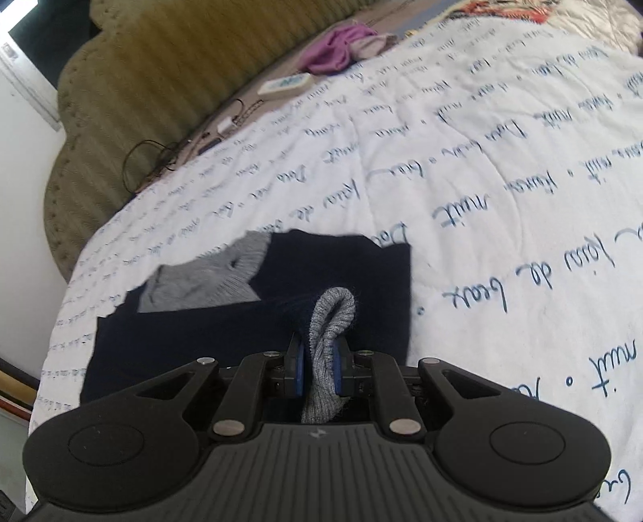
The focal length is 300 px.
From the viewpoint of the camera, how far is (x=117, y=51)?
0.613m

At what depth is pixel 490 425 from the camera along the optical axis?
5.1cm

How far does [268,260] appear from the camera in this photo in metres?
0.258

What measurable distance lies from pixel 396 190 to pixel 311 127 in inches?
7.46

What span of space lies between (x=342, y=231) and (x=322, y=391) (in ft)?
0.489

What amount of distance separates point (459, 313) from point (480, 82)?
26.3 centimetres

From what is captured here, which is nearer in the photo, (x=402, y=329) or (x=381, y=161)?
(x=402, y=329)

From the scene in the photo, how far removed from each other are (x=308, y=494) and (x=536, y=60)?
1.281 ft

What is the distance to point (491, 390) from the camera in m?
0.067

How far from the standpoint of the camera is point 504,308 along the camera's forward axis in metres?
0.142

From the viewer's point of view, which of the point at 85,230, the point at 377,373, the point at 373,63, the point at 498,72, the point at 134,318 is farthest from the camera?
the point at 85,230

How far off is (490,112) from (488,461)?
11.25 inches

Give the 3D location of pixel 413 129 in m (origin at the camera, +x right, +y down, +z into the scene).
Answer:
(0.094, -0.138, 0.265)

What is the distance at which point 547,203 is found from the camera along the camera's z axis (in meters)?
0.157

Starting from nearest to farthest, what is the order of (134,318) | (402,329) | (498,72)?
(402,329) < (498,72) < (134,318)

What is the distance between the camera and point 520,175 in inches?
6.98

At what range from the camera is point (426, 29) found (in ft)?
1.287

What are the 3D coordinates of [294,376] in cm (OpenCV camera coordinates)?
(-0.8, 3.4, 9.2)

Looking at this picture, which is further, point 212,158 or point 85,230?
point 85,230

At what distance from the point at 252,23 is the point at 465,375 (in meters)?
1.308

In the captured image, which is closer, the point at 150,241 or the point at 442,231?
the point at 442,231

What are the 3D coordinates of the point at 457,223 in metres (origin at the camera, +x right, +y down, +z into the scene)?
(0.095, -0.031, 0.188)

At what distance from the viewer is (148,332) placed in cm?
28.4
